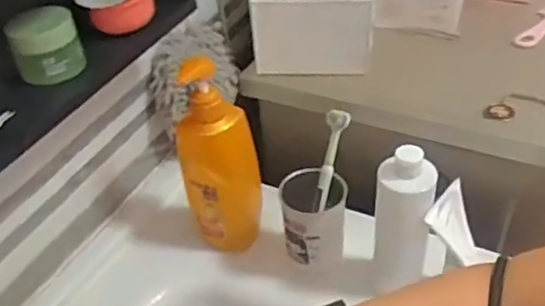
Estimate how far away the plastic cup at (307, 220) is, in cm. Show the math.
Edges: (313, 167), (313, 267)
Actual span ≈ 12.0 cm
Apparent span = 267 - 167 = 100 px
Focal length ≈ 620 px
Distance = focal length × actual span / apparent span = 620 × 12.0 / 100 = 74.4 cm
